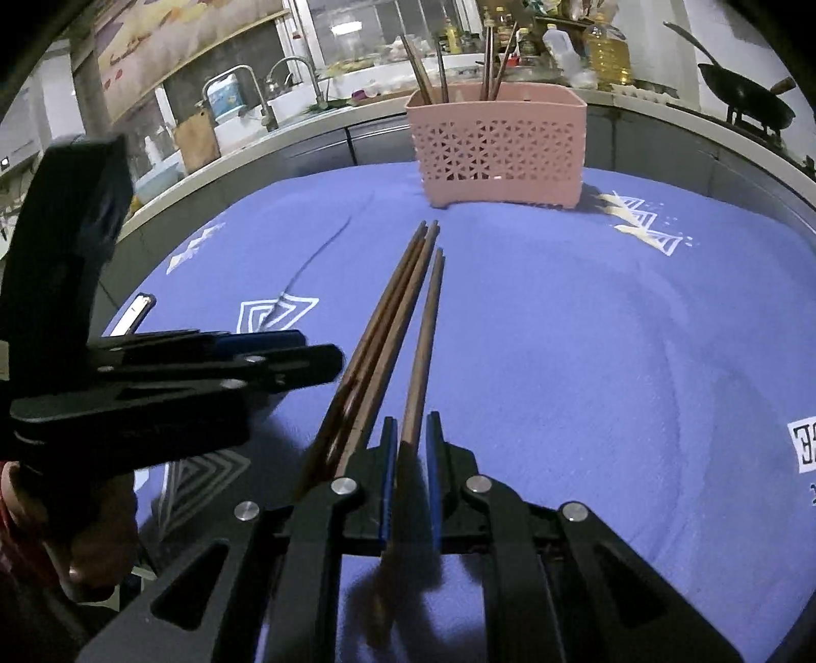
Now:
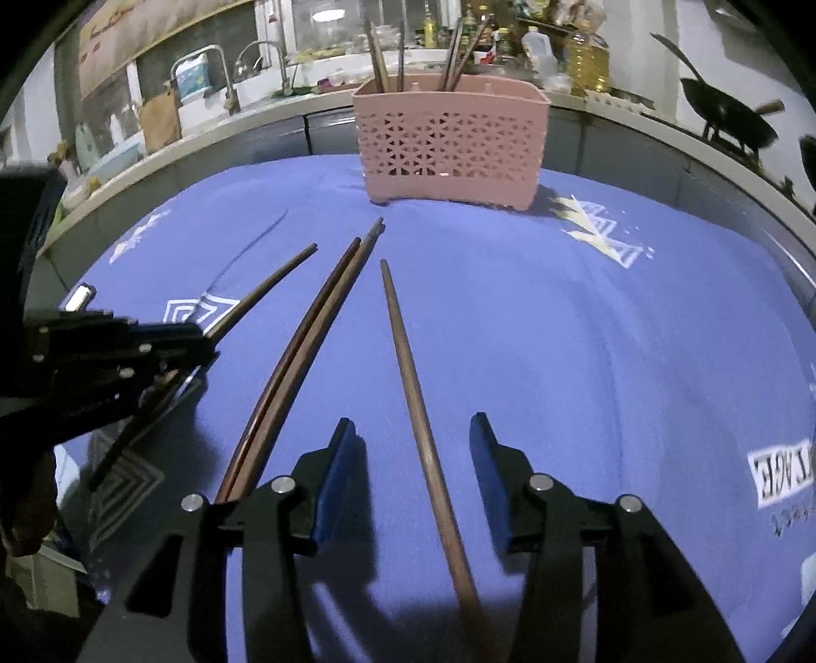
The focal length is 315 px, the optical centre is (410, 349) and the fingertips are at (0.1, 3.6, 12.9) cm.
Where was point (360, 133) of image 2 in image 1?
[417, 142]
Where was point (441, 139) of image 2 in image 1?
[492, 145]
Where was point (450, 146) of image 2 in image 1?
[501, 151]
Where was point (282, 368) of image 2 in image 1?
[365, 363]
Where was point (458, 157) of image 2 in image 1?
[509, 161]
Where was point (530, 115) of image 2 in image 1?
[570, 118]
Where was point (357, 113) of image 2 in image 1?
[410, 124]
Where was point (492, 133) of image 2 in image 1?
[538, 138]
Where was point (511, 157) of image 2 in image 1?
[556, 159]
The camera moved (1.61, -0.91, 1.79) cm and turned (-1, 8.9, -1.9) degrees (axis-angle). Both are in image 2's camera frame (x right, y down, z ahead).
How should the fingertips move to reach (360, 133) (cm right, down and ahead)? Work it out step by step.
Match in image 1: (417, 142)
Lens distortion: too large to triangulate
Depth by eye ≈ 21.6 cm
Right of the camera ≈ -4.2 cm
Down from the camera ≈ -18.1 cm
Offset = (right, down, depth) − fingertips = (-4.2, -18.1, 21.6) − (0.1, 3.6, 12.9) = (-4.3, -21.7, 8.7) cm
Between the fingers? no
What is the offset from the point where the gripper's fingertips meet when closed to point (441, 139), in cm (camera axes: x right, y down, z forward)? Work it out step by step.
Match in image 1: (492, 145)
Lens distortion: too large to triangulate
Depth by eye ≈ 21.3 cm
Right of the camera ≈ 2.5 cm
Down from the camera ≈ -16.9 cm
Offset = (right, down, depth) − fingertips = (2.5, -16.9, 21.3) − (0.1, 3.6, 12.9) = (2.4, -20.5, 8.4) cm
Between the fingers? no
